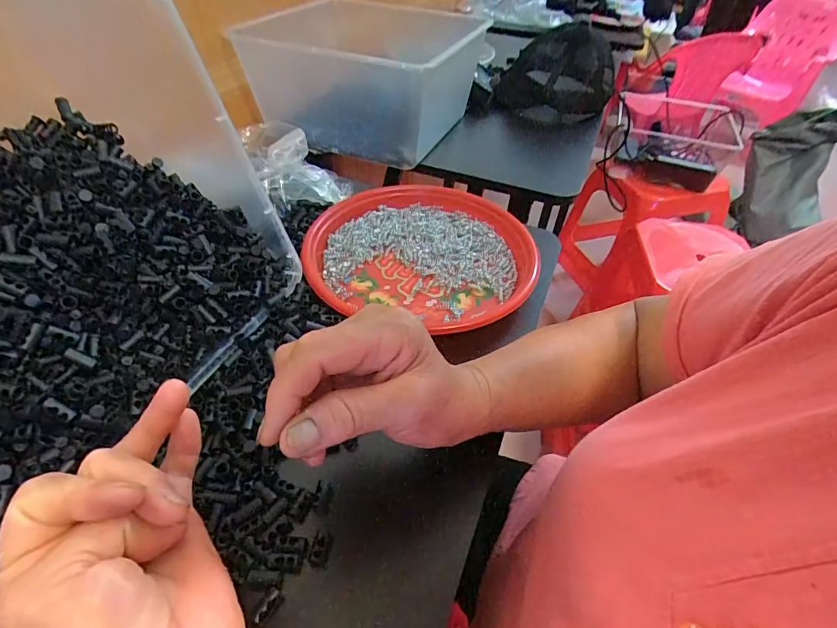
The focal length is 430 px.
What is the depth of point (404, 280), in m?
0.45
